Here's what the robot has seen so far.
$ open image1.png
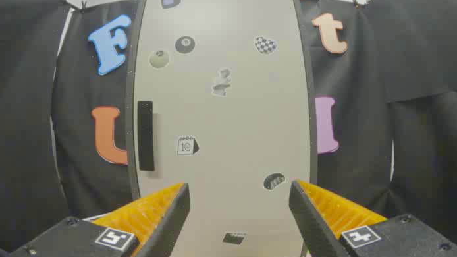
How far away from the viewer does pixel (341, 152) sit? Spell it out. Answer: one hundred two centimetres
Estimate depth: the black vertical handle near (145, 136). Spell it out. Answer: thirty-seven centimetres
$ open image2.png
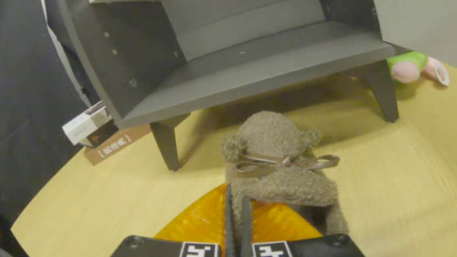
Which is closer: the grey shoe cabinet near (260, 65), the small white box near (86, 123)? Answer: the grey shoe cabinet
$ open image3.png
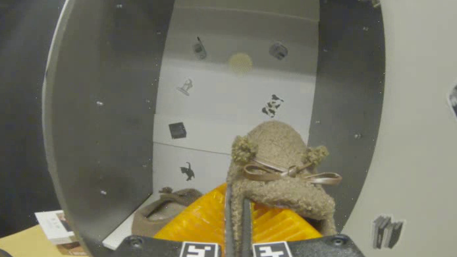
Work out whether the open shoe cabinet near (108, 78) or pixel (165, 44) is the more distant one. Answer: pixel (165, 44)
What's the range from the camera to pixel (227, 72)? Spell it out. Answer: forty-five centimetres
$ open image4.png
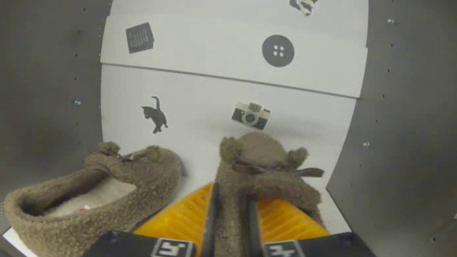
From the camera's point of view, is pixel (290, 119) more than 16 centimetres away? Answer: yes
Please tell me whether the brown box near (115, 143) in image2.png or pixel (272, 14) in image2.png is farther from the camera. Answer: the brown box near (115, 143) in image2.png
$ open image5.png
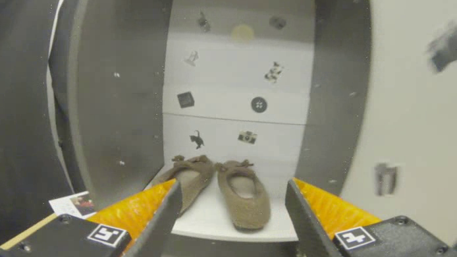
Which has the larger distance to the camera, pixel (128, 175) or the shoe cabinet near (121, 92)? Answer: pixel (128, 175)
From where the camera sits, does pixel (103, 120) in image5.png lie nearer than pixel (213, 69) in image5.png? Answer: yes
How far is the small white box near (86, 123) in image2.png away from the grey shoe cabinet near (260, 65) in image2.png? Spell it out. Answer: forty-three centimetres
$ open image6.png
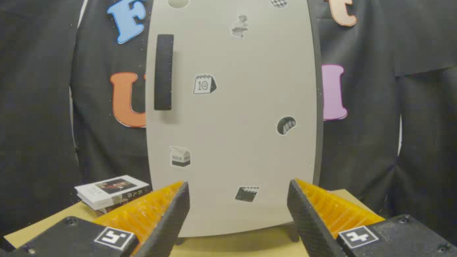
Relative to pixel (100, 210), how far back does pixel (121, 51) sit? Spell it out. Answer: twenty-nine centimetres
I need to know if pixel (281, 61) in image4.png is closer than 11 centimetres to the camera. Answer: no
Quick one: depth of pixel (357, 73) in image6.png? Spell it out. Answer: ninety-four centimetres
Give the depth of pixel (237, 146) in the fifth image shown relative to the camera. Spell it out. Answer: fifty-two centimetres
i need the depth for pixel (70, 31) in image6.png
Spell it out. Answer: eighty centimetres
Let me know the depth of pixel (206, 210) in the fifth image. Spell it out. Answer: thirty-eight centimetres
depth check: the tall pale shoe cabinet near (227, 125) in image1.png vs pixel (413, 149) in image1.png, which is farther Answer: pixel (413, 149) in image1.png
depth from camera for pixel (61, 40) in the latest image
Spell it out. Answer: seventy-six centimetres
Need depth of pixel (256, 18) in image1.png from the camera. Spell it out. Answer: forty centimetres
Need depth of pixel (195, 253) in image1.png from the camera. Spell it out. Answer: forty-four centimetres
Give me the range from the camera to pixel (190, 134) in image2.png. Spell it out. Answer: forty centimetres
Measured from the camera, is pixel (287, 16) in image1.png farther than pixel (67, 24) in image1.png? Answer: no
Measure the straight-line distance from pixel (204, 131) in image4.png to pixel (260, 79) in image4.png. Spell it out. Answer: ten centimetres
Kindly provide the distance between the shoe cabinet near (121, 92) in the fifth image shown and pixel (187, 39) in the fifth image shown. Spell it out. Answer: twenty-four centimetres
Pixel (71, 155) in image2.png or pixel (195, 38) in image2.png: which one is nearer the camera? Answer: pixel (195, 38) in image2.png
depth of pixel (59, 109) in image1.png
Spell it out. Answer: ninety-four centimetres
